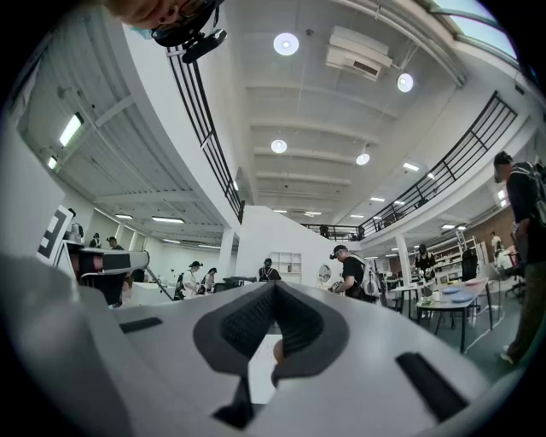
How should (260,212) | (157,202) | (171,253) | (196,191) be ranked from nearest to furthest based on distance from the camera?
(196,191) < (157,202) < (260,212) < (171,253)

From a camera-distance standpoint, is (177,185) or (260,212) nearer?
(177,185)

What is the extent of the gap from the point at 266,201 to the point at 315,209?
385.4cm

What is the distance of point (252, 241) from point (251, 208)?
1409 mm

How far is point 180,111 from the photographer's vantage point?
115.5cm

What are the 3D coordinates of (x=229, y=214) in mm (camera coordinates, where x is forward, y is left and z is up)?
(3484, 1262, 79)

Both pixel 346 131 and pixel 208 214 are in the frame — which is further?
pixel 346 131

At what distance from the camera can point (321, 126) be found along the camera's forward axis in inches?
175.62

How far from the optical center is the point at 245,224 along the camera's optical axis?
4.909 m

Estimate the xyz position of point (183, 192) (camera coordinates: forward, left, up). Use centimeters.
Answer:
(244.6, 196.9, 54.6)

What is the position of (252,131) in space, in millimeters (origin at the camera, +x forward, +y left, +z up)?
(5045, 939, 3792)

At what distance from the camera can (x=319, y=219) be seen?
10.515 metres

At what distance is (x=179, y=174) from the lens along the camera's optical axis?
2040 mm

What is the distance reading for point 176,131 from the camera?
3.852 feet

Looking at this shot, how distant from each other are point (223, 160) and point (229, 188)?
3.123ft

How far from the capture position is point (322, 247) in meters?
4.529

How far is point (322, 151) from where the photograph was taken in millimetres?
5726

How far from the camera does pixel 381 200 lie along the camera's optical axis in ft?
23.126

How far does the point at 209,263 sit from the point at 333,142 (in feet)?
28.729

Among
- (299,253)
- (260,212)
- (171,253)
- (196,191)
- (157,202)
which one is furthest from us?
(171,253)

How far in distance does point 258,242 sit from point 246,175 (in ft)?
9.950

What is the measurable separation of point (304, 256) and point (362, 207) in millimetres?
6963

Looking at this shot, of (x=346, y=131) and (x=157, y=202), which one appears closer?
(x=157, y=202)
